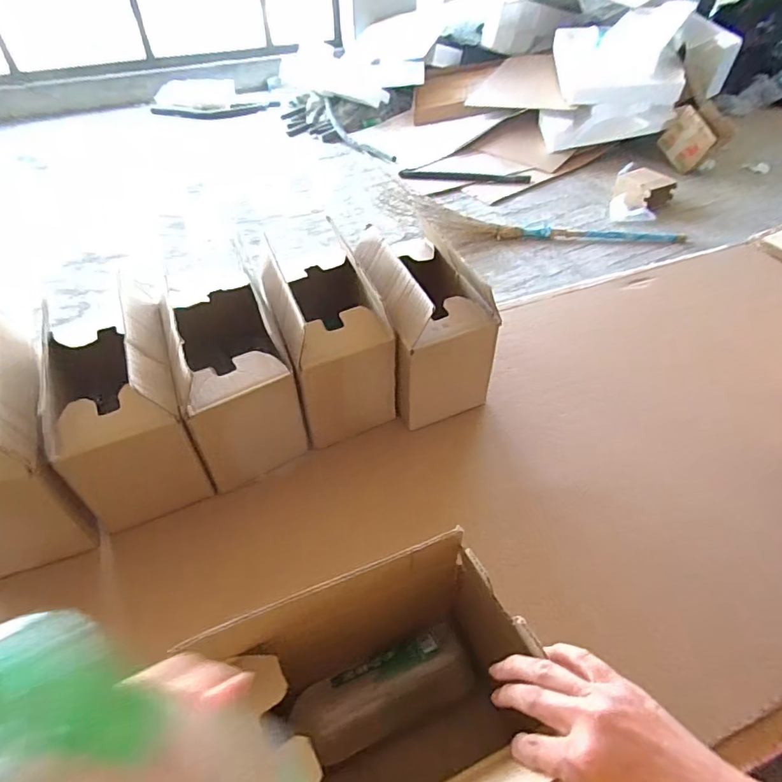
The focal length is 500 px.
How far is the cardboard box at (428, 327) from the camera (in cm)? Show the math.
Opposite edges: (371, 225), (428, 425)
Actual size ≈ 31.0 cm
Apparent size = √((428 - 371)² + (425 - 225)²) = 208 px
Distance = focal length × actual size / apparent size = 500 × 31.0 / 208 = 74.5 cm
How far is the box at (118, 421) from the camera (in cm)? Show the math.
Opposite edges: (47, 306), (113, 532)
Actual size ≈ 30.2 cm
Apparent size = √((113 - 47)² + (532 - 306)²) = 235 px
Distance = focal length × actual size / apparent size = 500 × 30.2 / 235 = 64.3 cm
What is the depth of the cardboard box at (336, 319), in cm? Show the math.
Opposite edges: (291, 229), (356, 436)
Actual size ≈ 30.7 cm
Apparent size = √((356 - 291)² + (436 - 229)²) = 217 px
Distance = focal length × actual size / apparent size = 500 × 30.7 / 217 = 70.7 cm
